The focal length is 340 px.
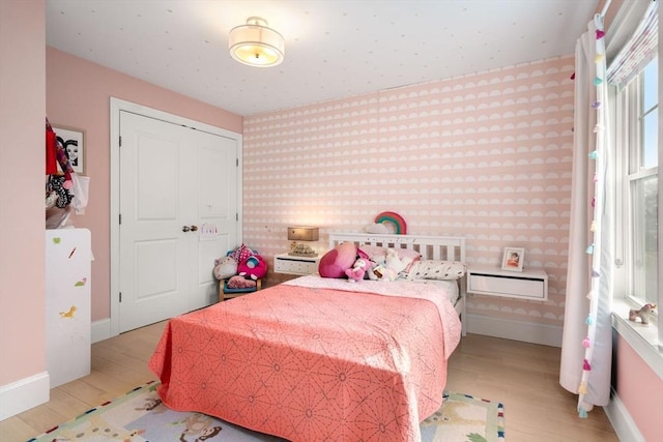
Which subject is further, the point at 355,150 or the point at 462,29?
the point at 355,150

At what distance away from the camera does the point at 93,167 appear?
3.10 m

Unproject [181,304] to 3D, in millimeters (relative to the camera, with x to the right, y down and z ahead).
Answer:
(-1733, 971, 3936)

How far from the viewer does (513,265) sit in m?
3.01

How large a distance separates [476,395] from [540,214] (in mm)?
1735

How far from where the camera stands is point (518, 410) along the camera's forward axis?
79.9 inches

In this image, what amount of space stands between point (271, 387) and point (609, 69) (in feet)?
8.68

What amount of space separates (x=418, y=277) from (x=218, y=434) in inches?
76.9

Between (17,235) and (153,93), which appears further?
(153,93)

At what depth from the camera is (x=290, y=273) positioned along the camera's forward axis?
4.11 metres

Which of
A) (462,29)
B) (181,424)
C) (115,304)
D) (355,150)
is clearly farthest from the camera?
(355,150)

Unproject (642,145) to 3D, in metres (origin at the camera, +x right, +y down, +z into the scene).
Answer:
(1.79, -0.43, 1.95)

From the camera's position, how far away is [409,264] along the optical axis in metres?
3.13

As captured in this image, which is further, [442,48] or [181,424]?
[442,48]

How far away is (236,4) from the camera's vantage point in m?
2.21

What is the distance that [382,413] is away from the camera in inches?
55.1

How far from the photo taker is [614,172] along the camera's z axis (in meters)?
2.09

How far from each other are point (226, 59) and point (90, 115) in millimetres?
1335

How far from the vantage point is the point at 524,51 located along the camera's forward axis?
9.36 feet

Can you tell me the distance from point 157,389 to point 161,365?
0.82 ft

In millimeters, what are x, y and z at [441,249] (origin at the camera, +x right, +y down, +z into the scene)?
(1115, 293, 3438)

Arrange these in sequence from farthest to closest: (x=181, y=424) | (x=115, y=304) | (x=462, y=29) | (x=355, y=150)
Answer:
1. (x=355, y=150)
2. (x=115, y=304)
3. (x=462, y=29)
4. (x=181, y=424)

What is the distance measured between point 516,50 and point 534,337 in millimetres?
2522
